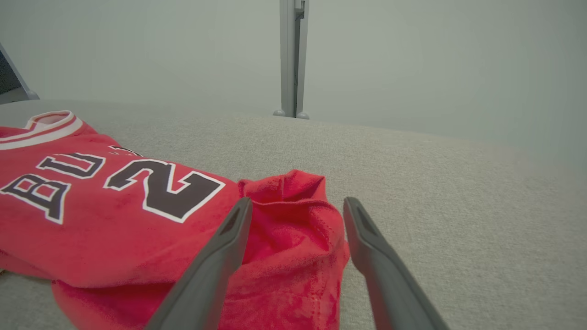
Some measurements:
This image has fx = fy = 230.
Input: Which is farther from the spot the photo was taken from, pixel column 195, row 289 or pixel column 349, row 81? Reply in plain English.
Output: Of pixel column 195, row 289 and pixel column 349, row 81, the one sitting further away is pixel column 349, row 81.
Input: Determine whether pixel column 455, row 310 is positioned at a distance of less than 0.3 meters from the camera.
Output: yep
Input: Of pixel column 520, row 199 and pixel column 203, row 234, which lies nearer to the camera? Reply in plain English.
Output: Comparing pixel column 520, row 199 and pixel column 203, row 234, the smaller distance from the camera belongs to pixel column 203, row 234.
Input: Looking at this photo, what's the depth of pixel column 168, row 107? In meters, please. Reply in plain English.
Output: The scene depth at pixel column 168, row 107 is 0.368 meters.
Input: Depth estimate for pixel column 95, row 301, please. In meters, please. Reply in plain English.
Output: The photo places pixel column 95, row 301 at a depth of 0.111 meters.
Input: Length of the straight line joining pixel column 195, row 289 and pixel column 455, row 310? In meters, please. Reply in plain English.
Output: A string stretched from pixel column 195, row 289 to pixel column 455, row 310 would measure 0.155 meters.
